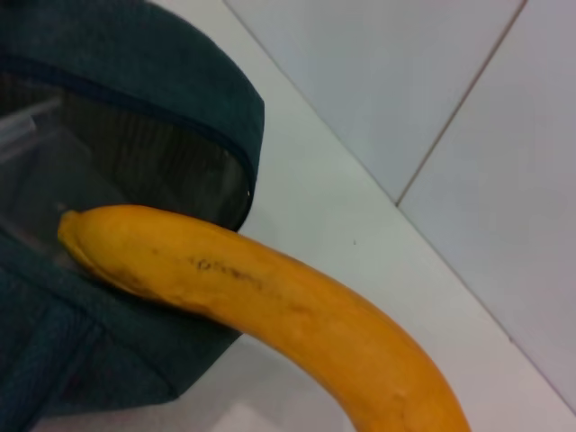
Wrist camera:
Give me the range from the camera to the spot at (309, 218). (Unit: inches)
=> 18.1 inches
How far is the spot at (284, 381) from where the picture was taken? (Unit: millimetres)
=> 350 millimetres
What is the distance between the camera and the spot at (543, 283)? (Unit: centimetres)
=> 37.6 centimetres
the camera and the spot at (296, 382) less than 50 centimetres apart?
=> yes
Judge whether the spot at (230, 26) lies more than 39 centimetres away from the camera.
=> yes
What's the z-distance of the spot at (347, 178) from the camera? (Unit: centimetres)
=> 50.4 centimetres
